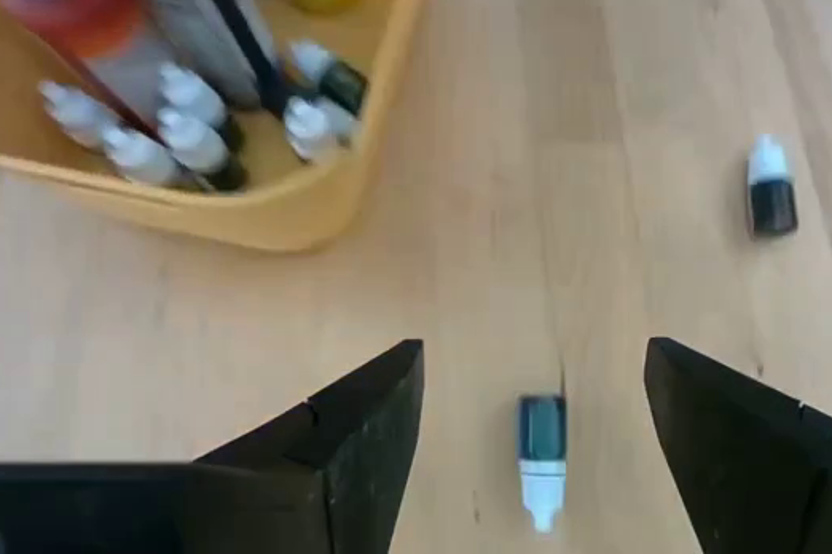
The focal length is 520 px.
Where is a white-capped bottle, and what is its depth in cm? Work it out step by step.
Pixel: (83, 117)
Endpoints: (61, 128), (84, 94)
Span in the image = √((84 - 61)² + (128 - 94)²) = 41 px
Physical span ≈ 1.6 cm
Distance = focal length × physical span / span in the image = 520 × 1.6 / 41 = 20.3 cm
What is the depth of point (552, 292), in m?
0.225
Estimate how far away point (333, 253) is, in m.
0.222
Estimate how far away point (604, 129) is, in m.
0.253
